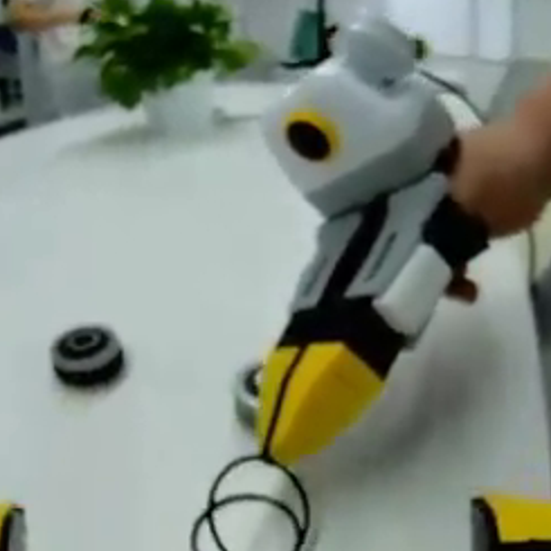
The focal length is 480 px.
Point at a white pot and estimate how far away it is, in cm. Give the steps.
Position in the image: (185, 111)
Edge pixels: (149, 125), (212, 99)
Size in pixels = √((212 − 149)² + (125 − 99)²) = 68 px
Physical size ≈ 13.4 cm
Depth = focal length × physical size ÷ size in pixels = 480 × 13.4 ÷ 68 = 94.6 cm
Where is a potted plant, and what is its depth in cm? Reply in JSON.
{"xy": [160, 50], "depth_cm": 79.3}
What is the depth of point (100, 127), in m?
1.097
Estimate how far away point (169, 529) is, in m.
0.176
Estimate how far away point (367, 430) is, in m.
0.221
